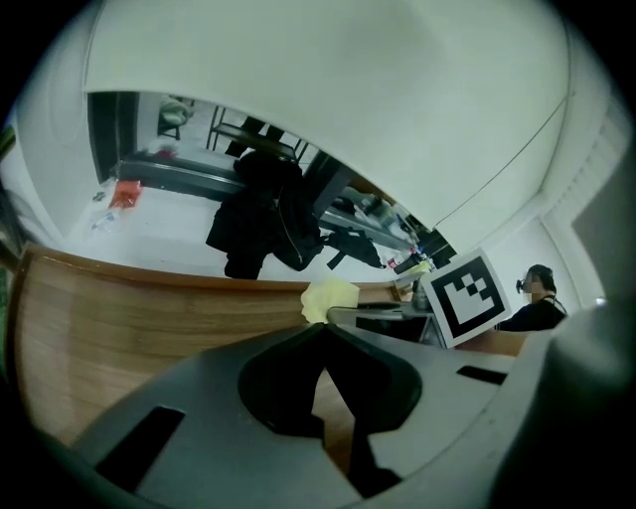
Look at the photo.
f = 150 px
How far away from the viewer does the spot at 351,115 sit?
30.7 centimetres

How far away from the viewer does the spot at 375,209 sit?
132.8 centimetres

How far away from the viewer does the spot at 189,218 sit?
40.7 centimetres

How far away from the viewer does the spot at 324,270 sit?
64.5 centimetres

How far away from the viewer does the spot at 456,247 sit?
139.7 centimetres

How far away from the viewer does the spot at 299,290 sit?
18.6 centimetres

